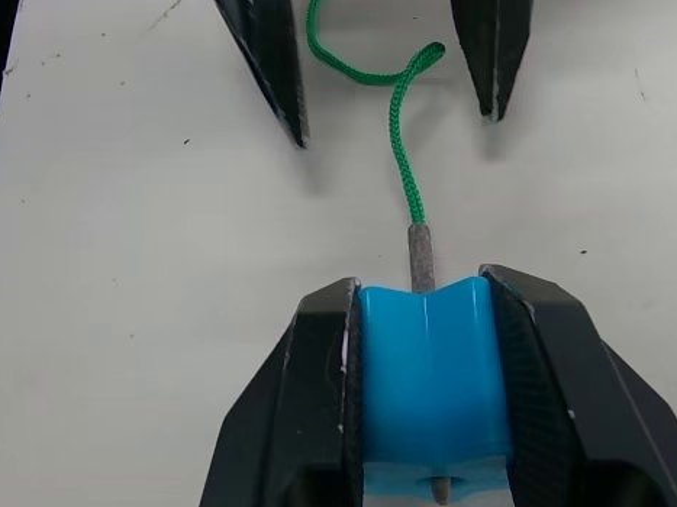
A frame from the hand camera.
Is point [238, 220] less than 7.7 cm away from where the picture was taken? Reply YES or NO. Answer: NO.
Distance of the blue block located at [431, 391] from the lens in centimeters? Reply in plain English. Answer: It's roughly 7.9 cm from the lens.
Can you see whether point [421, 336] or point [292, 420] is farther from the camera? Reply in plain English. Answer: Point [421, 336] is the farther one.
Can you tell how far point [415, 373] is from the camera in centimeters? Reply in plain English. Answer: Point [415, 373] sits about 8.1 cm away.
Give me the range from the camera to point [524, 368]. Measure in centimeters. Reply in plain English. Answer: The camera is 7.2 cm from point [524, 368].
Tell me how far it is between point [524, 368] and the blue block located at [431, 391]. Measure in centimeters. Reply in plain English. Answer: approx 1.4 cm
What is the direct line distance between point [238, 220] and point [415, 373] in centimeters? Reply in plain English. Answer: Just about 6.3 cm.
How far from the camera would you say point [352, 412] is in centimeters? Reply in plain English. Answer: Roughly 7.0 cm from the viewpoint.
